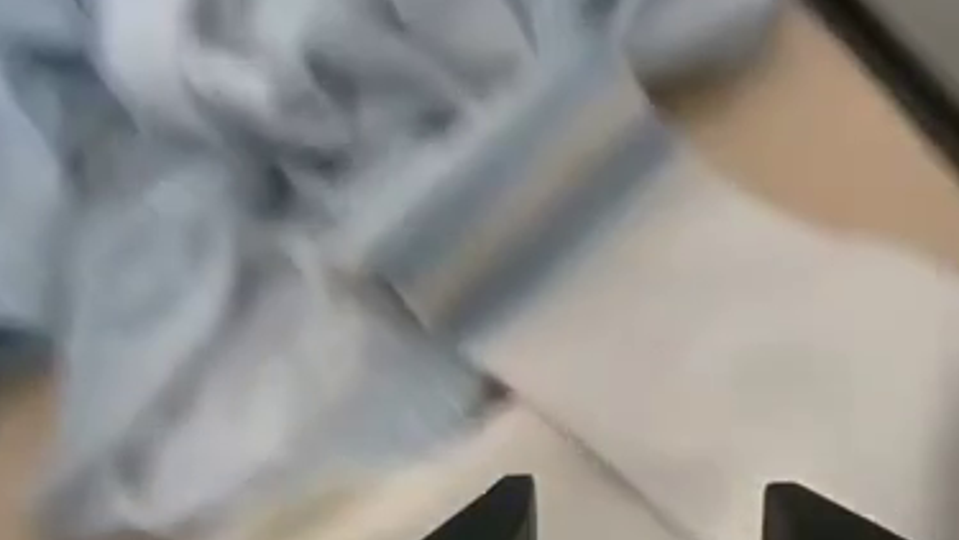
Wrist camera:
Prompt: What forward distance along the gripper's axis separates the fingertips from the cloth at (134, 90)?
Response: 151mm

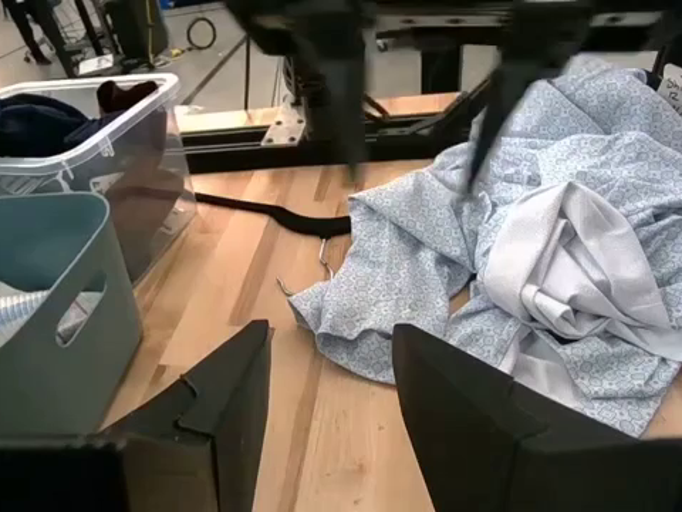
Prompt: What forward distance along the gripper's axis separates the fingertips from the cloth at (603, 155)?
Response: 336mm

